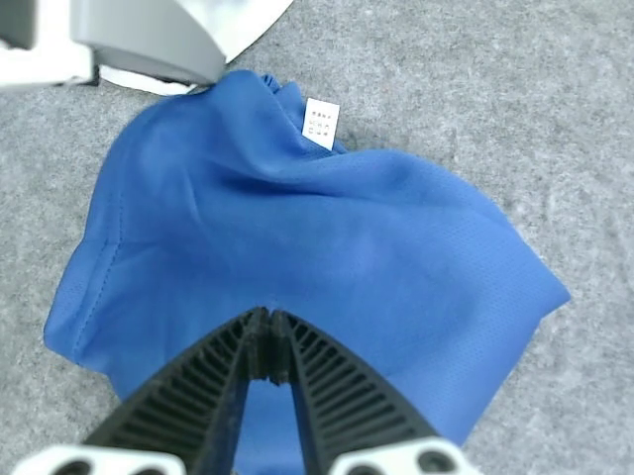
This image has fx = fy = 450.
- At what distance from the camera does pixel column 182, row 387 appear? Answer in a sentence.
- It's roughly 3.7 inches from the lens.
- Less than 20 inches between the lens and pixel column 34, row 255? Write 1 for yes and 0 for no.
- 1
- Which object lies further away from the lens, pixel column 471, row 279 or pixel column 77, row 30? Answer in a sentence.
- Pixel column 471, row 279, it's more distant.
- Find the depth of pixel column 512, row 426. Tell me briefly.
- Close to 7.2 inches.
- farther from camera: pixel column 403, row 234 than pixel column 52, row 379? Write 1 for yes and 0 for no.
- 0
